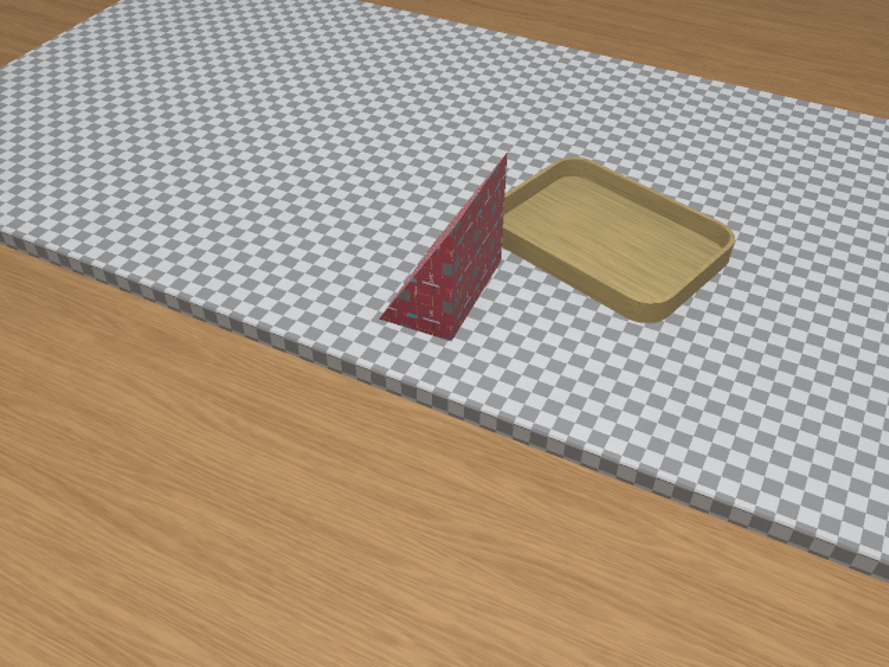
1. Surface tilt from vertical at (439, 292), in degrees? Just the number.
0
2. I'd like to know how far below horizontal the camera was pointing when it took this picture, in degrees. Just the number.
44
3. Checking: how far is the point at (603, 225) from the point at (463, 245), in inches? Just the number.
11
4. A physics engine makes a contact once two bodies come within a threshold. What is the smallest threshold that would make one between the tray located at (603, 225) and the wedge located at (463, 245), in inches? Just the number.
1
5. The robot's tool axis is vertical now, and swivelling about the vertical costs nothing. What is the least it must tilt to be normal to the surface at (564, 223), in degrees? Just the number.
0
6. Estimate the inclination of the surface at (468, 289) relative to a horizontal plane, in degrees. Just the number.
90
